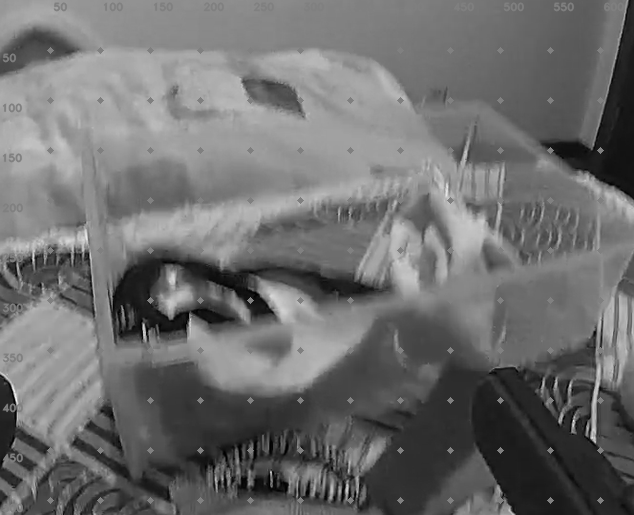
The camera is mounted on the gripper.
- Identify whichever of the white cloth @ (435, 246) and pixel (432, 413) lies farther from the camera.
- The white cloth @ (435, 246).
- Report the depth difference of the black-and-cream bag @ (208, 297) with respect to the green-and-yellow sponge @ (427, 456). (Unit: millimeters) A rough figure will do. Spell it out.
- Forty-two millimetres.
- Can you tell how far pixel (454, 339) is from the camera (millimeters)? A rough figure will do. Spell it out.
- Two hundred forty-five millimetres.
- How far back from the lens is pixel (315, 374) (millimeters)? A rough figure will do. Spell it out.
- Two hundred twenty-two millimetres.
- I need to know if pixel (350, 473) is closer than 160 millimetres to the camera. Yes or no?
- No.
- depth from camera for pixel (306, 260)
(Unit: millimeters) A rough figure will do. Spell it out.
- Three hundred forty-eight millimetres.
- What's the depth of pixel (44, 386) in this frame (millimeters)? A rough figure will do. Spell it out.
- Two hundred fifty-three millimetres.
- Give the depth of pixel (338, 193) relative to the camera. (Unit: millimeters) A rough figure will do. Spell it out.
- Three hundred eighty-eight millimetres.
